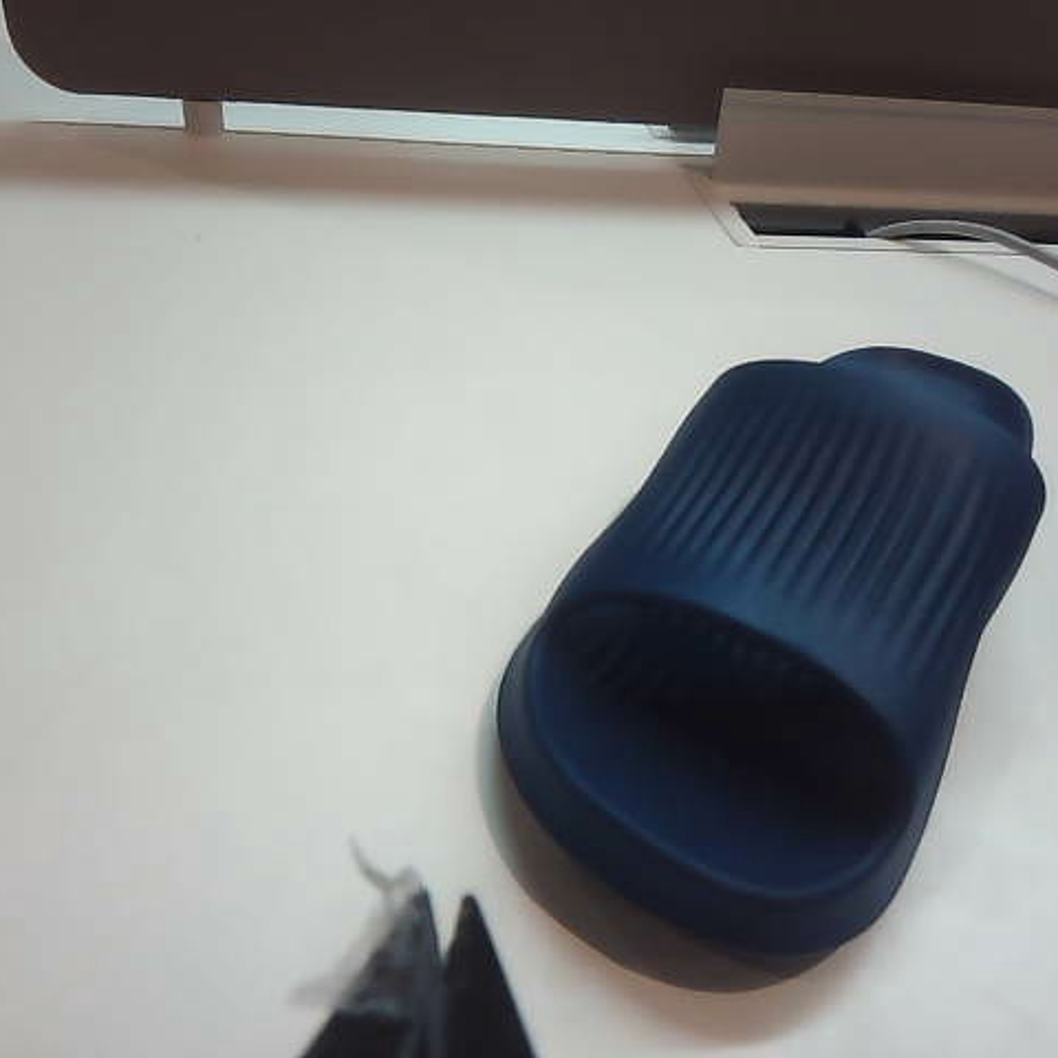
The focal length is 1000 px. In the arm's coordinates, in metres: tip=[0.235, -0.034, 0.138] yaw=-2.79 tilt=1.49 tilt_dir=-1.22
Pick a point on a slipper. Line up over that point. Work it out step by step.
Slipper: pixel (730, 693)
Going straight down, the gripper lands: below the image
Offset right in the image ≈ 0.060 m
Offset up in the image ≈ 0.128 m
Image right, in the arm's axes = (cos(yaw), sin(yaw)) = (cos(-2.79), sin(-2.79)) = (-0.939, -0.344)
Image up, in the arm's axes = (-sin(yaw), cos(yaw)) = (0.344, -0.939)
Move = offset right × image right + offset up × image up = 0.060 × (-0.939, -0.344) + 0.128 × (0.344, -0.939) = (-0.012, -0.141) m
Target = tip + move = (0.235, -0.034) + (-0.012, -0.141) = (0.223, -0.175) m
Distance to move = √((-0.012)² + (-0.141)²) = 0.142 m
Already lined up (within 0.02 m)? 0.142 ≥ 0.02, so no
